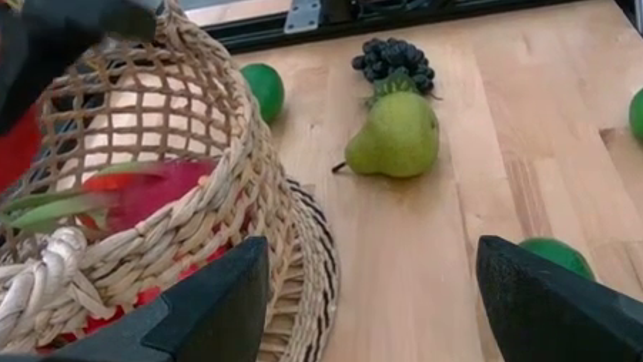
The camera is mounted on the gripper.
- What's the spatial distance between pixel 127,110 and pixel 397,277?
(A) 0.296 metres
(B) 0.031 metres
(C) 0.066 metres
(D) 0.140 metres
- (A) 0.296 metres
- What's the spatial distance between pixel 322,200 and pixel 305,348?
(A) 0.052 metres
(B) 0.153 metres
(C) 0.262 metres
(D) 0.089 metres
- (B) 0.153 metres
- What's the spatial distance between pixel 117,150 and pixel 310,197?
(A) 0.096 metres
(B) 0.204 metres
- (B) 0.204 metres
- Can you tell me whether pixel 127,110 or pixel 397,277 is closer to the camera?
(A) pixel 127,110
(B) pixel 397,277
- (B) pixel 397,277
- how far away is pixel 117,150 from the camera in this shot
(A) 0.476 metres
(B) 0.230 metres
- (A) 0.476 metres
